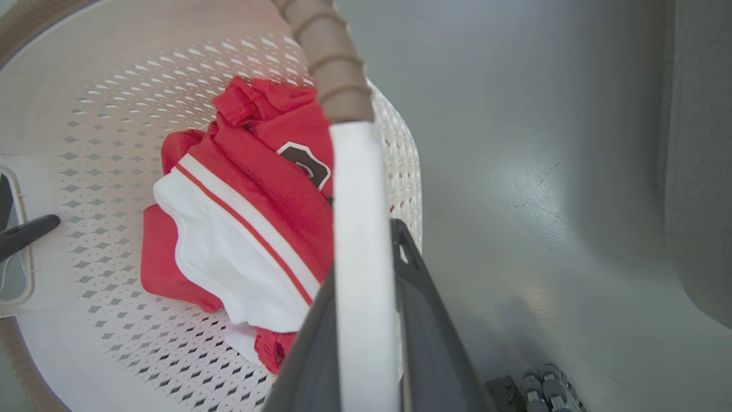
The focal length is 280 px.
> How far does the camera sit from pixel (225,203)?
14.8 centimeters.
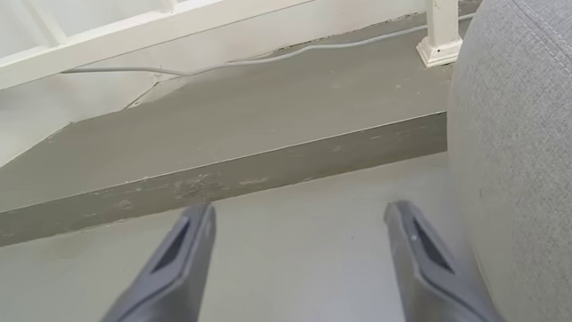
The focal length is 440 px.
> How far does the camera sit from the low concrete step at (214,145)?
68.4 centimeters.
